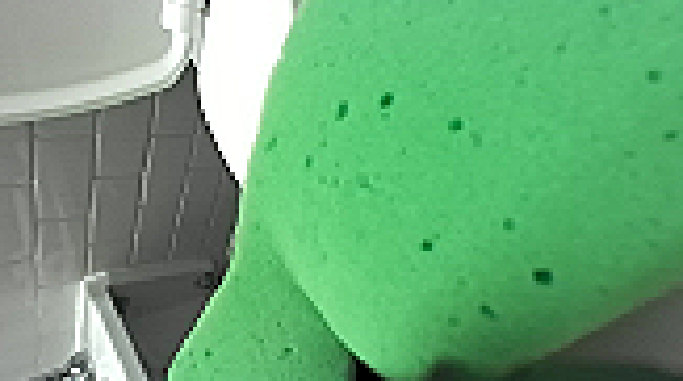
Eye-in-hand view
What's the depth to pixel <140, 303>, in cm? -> 78.8 centimetres
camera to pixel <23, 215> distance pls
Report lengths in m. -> 0.552 metres
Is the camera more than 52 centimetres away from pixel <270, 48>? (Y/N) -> N
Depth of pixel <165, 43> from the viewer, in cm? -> 25.2 centimetres
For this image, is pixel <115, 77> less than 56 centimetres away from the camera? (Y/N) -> Y
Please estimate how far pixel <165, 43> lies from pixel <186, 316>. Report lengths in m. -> 0.779 metres
